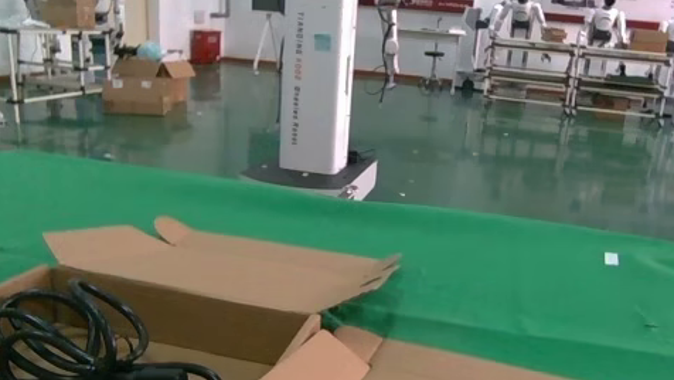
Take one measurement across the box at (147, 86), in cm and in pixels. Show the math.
Physical span ≈ 72.4 cm
Endpoints: (105, 85), (187, 88)
Apparent span = √((187 - 105)² + (88 - 85)²) = 82 px
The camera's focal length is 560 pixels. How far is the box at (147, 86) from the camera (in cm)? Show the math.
Distance = focal length · physical span / apparent span = 560 · 72.4 / 82 = 494.4 cm
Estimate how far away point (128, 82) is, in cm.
479.7
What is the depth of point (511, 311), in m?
0.556
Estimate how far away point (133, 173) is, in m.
0.890
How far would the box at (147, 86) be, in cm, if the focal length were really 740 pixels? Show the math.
Distance = focal length · physical span / apparent span = 740 · 72.4 / 82 = 653.4 cm
